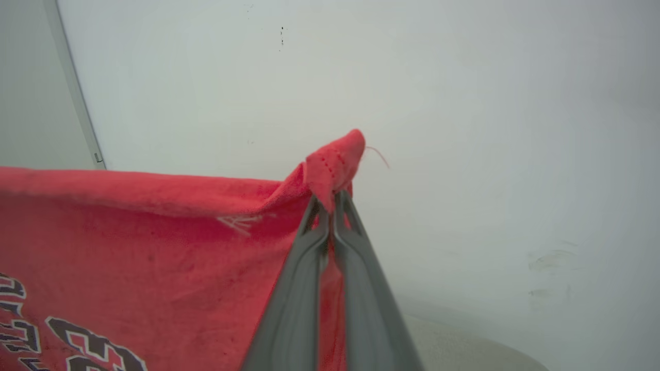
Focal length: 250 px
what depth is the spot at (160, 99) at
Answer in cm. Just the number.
71.7
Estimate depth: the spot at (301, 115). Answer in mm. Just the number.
598
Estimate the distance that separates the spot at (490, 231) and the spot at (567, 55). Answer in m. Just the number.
0.359
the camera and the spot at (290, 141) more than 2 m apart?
No.
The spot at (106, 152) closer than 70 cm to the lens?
No.
